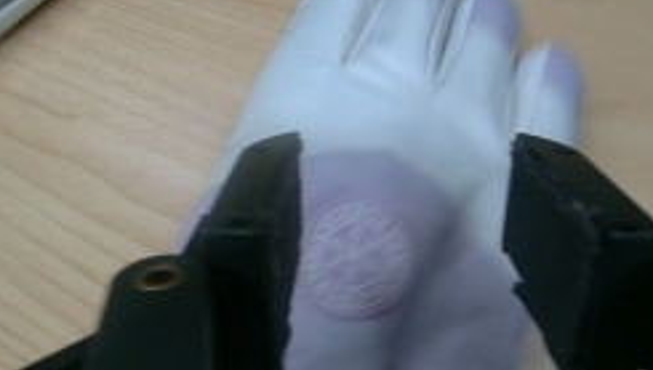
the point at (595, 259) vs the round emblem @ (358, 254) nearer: point at (595, 259)
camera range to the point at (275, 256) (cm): 7.6
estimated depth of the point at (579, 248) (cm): 7.4
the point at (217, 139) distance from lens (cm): 21.3
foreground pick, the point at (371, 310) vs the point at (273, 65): point at (371, 310)
